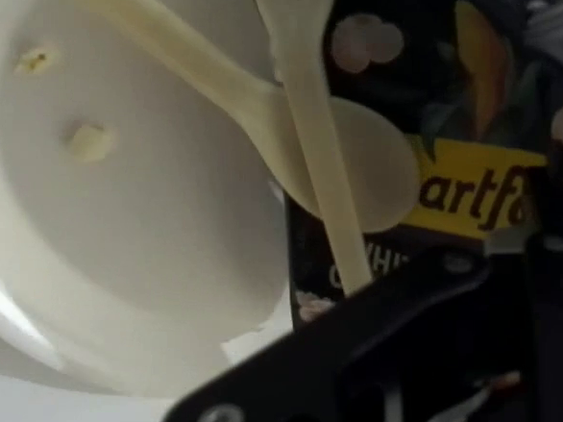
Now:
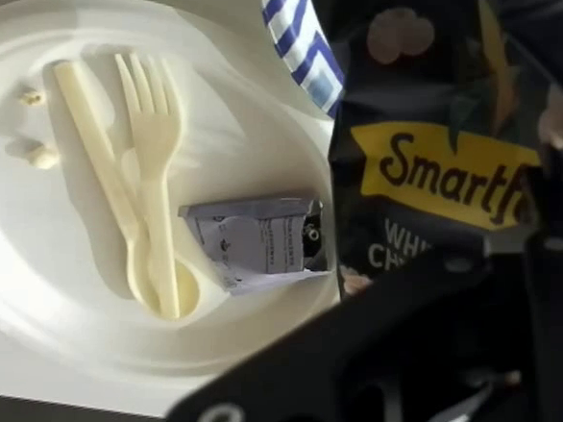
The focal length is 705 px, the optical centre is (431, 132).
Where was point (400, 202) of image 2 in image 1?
moved
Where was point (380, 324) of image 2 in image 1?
on the gripper
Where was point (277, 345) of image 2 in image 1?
on the gripper
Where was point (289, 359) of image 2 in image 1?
on the gripper
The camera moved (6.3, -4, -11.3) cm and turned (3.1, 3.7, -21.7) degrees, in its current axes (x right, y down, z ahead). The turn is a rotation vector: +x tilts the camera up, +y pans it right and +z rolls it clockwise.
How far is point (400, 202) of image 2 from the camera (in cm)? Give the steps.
Same point in image 1: it moved, so can't triangulate
Depth ≈ 16.8 cm
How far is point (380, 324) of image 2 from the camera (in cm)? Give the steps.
Same point in image 1: it moves with the camera, so can't triangulate
Depth ≈ 10.3 cm
